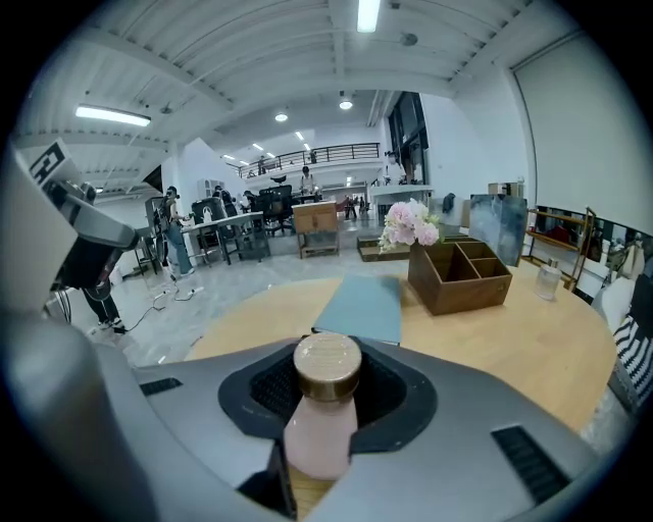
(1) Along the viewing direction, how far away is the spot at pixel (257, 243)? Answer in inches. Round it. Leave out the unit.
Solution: 100
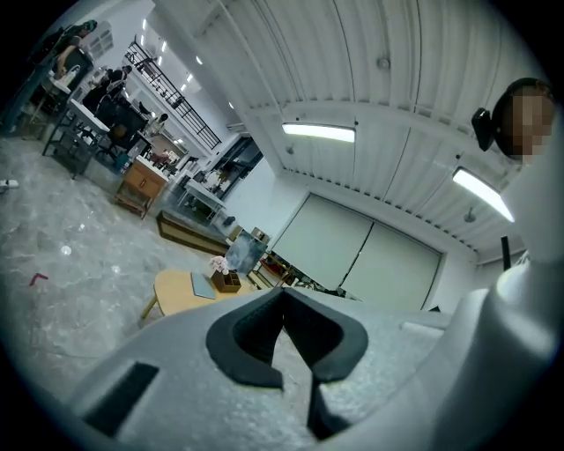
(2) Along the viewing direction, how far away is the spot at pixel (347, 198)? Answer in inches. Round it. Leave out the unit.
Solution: 112
